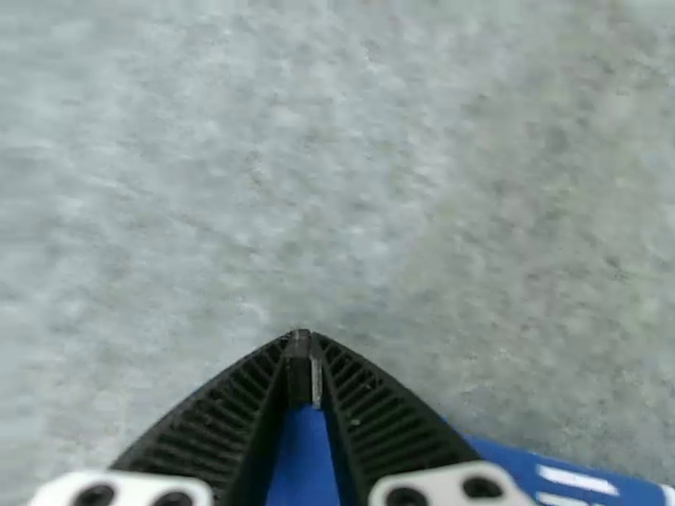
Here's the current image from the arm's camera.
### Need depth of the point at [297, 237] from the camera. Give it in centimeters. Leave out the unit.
12.3

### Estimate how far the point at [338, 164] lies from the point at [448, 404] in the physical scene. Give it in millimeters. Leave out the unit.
69

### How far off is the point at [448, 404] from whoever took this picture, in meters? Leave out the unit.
0.127

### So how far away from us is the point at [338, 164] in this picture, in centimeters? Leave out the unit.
12.3

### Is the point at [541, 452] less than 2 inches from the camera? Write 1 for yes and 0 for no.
0

